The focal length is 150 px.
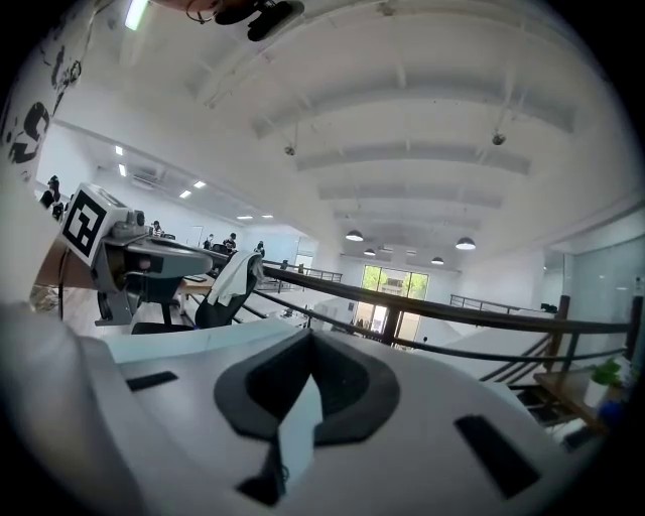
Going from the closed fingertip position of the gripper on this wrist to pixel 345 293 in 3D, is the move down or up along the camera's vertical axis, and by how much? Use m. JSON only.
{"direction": "down", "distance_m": 0.165}

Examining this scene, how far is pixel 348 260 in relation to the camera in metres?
6.070

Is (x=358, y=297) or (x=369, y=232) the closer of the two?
(x=358, y=297)

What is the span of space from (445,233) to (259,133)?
638.2cm

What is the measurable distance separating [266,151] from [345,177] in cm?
216.0

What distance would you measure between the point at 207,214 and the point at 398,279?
7201mm

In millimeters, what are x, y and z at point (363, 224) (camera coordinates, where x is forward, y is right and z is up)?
(5845, 1888, 1278)

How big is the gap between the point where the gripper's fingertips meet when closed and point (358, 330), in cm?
83.8

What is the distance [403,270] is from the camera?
5.392 m

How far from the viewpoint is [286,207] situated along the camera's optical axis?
3771 millimetres

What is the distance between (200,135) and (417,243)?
23.244 feet

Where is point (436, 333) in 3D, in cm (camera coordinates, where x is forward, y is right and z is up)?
(379.4, 386.2, -246.1)

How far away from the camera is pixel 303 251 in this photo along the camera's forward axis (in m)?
5.430

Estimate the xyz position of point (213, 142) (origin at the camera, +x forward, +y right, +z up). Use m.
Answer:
(1.951, -1.769, 1.959)

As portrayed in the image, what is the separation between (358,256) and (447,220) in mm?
3514

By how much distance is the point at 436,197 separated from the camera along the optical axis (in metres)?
3.343

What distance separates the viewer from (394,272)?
18.041ft

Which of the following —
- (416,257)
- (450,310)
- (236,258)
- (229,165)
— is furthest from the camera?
(416,257)

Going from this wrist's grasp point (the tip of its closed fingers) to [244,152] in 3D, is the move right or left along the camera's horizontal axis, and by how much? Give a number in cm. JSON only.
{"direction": "left", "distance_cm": 140.1}

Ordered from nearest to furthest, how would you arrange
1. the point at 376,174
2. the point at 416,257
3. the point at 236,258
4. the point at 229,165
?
the point at 236,258 < the point at 229,165 < the point at 376,174 < the point at 416,257

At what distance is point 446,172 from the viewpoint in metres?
2.597

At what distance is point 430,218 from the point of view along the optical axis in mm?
4294

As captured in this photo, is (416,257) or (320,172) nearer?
(320,172)

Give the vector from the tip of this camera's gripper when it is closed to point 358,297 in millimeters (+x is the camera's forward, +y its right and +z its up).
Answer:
(717, 245, -182)

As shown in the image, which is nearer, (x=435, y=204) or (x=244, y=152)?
(x=244, y=152)

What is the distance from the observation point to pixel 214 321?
803mm

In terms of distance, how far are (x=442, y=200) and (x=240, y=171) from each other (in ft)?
16.392
